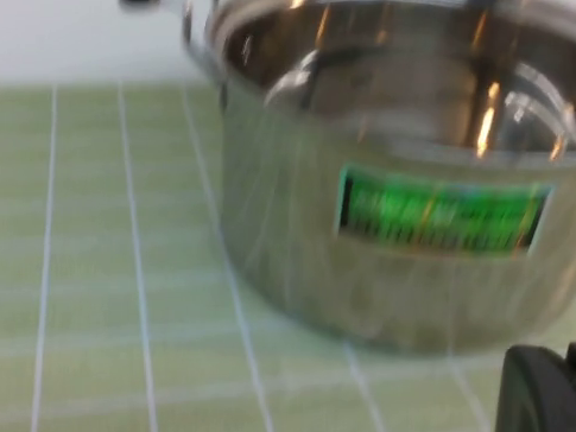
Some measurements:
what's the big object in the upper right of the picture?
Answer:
it's a shiny silver metal pot with a green label on its side.
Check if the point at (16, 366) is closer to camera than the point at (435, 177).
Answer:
No
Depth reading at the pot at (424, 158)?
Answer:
11.3 inches
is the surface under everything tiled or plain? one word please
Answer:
tiled
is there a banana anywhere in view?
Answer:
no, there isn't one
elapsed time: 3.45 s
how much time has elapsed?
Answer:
3.45 s
